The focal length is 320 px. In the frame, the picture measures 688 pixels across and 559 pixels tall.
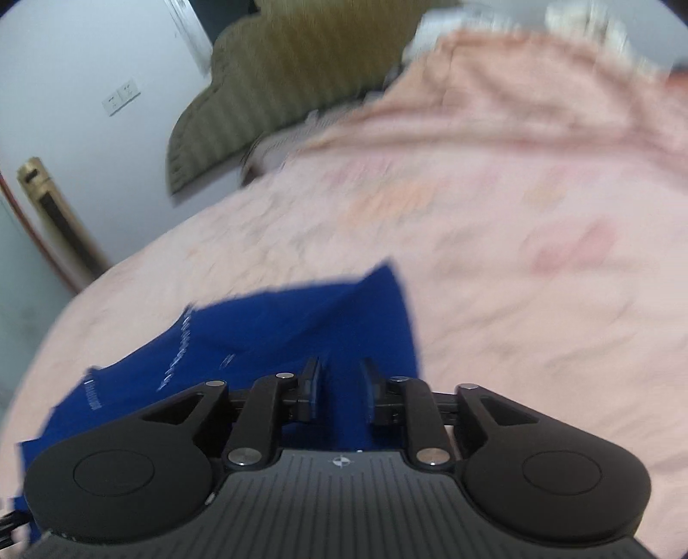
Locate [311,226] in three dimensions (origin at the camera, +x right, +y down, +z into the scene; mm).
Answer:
(-32, -67, 340)

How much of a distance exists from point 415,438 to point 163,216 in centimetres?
149.6

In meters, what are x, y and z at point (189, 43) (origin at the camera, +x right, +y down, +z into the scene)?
(-0.642, -1.046, 0.947)

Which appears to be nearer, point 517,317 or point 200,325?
point 517,317

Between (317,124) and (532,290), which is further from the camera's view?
(317,124)

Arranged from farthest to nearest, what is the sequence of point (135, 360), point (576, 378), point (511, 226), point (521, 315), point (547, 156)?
point (135, 360) > point (547, 156) > point (511, 226) > point (521, 315) > point (576, 378)

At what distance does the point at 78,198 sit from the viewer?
3.442 feet

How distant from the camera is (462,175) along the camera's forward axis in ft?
0.937

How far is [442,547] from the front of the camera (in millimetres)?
35

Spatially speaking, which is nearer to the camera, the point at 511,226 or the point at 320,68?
the point at 511,226

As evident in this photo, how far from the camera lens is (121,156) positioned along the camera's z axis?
1.060 metres

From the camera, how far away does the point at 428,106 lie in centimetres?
43.0

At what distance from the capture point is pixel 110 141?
1.006m

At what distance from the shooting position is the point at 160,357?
0.276 meters

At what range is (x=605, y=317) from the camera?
5.06 inches

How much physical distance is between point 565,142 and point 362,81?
1290mm

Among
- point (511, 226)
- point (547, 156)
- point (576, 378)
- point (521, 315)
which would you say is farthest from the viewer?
point (547, 156)

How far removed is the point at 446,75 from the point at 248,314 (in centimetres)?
54.2

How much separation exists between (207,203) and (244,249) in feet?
3.650

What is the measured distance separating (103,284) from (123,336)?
1.187 ft

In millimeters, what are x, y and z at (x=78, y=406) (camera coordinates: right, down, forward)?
(-318, 143, 271)

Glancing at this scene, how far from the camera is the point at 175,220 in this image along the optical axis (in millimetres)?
1296

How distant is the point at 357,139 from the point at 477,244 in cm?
33.2
